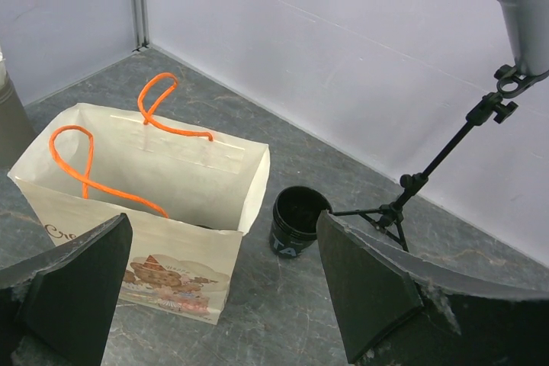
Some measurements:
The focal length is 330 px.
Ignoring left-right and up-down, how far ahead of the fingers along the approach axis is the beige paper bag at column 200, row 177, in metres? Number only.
0.180
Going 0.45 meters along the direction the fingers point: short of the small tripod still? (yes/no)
No.
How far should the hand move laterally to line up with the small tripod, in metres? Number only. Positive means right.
0.330
